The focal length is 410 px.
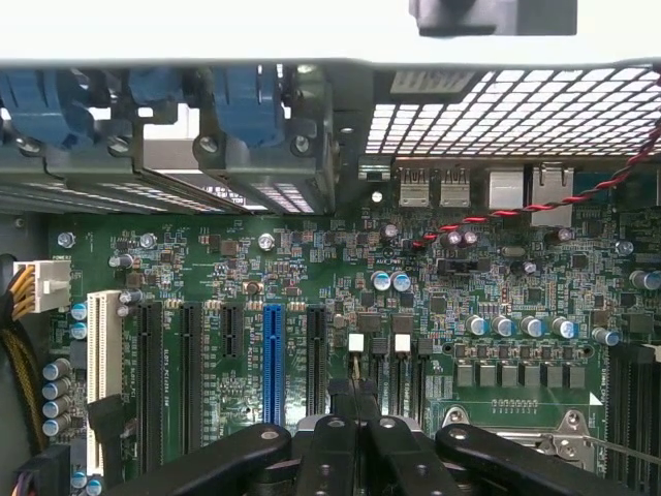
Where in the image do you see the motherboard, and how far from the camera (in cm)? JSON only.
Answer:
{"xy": [310, 257], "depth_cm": 19.7}

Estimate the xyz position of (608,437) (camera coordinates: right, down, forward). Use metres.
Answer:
(0.134, 0.088, 0.192)

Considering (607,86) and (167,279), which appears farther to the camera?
(167,279)

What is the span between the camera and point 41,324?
195 mm

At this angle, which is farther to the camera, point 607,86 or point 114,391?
point 114,391

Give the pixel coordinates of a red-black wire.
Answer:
(537, 207)

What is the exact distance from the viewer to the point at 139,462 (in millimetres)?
197

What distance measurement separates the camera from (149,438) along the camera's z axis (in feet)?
0.646

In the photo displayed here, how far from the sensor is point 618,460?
0.191 m

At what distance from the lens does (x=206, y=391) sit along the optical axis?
0.200m

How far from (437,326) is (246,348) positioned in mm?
93

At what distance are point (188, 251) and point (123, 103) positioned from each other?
0.119 meters

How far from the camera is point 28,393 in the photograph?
0.630ft

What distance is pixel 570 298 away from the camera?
0.633 ft

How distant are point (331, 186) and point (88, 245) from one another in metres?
0.137

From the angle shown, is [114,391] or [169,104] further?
[114,391]

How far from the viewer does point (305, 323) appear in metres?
0.198

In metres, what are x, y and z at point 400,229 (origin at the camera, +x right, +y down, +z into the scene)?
(0.034, -0.011, 0.195)

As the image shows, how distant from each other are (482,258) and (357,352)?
75 mm
